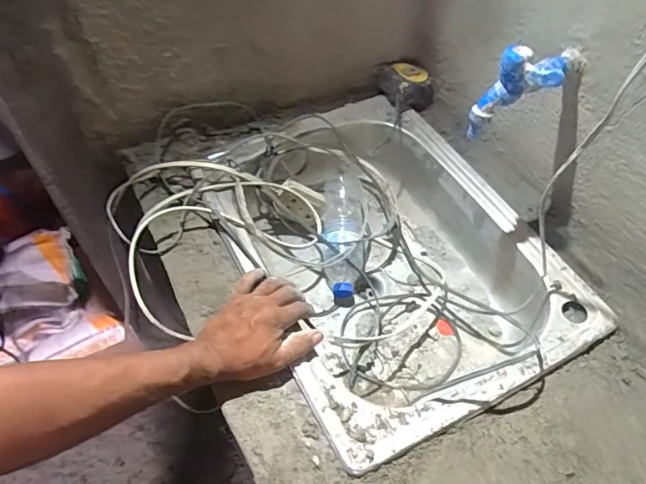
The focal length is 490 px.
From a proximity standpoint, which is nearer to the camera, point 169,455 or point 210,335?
point 210,335

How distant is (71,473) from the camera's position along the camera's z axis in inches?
52.57

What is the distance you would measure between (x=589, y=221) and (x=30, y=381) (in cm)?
68.0

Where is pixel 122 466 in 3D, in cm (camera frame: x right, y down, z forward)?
(-56.3, 62.9, 134.8)

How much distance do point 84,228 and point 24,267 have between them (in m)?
0.736

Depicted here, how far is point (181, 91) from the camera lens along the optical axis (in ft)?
2.456

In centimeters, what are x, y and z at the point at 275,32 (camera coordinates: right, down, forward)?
(-7.1, -31.2, 74.9)

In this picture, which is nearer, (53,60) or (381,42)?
(53,60)

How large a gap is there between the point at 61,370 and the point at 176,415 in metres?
1.086

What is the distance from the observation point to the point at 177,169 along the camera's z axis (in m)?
0.747

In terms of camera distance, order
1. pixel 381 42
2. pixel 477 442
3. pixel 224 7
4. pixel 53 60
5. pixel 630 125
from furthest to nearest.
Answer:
pixel 381 42 → pixel 224 7 → pixel 53 60 → pixel 630 125 → pixel 477 442

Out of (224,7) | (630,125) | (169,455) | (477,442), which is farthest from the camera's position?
(169,455)

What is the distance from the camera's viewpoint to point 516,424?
1.723 ft

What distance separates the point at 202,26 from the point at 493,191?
482mm

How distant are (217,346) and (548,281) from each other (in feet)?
1.394

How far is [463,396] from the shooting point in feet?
1.776

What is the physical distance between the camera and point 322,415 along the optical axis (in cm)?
51.7

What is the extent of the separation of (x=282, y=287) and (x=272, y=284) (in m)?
0.013

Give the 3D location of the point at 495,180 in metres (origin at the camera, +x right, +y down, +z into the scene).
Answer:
(0.277, -0.098, 0.790)

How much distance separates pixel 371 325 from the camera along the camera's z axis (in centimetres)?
72.4

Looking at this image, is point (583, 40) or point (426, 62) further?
point (426, 62)

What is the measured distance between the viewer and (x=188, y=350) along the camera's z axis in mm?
517

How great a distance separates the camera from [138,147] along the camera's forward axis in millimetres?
773
